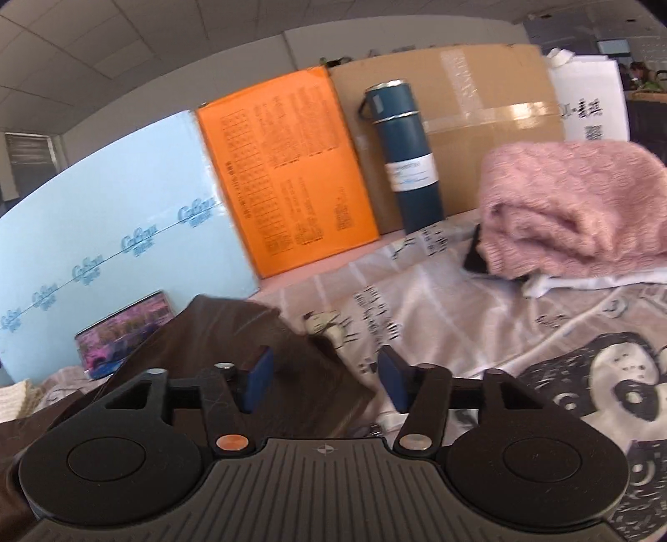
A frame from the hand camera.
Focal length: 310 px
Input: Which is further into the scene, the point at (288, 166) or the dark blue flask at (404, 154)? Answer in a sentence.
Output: From the camera's viewpoint, the farther of the point at (288, 166) and the dark blue flask at (404, 154) is the point at (288, 166).
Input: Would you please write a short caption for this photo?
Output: A black gripper faces a dark blue flask, boxes and folded pink fabric on a cartoon-printed cloth.
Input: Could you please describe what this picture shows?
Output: A black two-jawed gripper is in front of a surface covered with a cartoon-printed cloth, holding a brown cloth, a dark blue flask, folded pink fabric, and light blue, orange and brown boxes.
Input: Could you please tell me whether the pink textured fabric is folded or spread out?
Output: It is folded.
